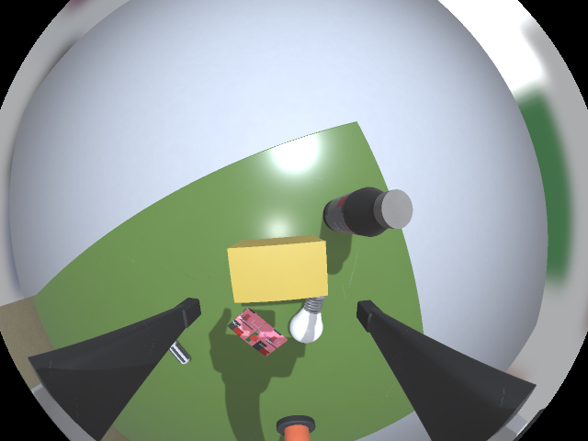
the screwdriver L-R distance from jaws - 187 mm to the left
the bottle L-R distance from jaws - 73 mm to the right
the bulb L-R distance from jaws - 32 mm to the right
the card L-R distance from jaws - 45 mm to the left
the surface at 238,194 L-R distance from jaws - 67 mm to the left
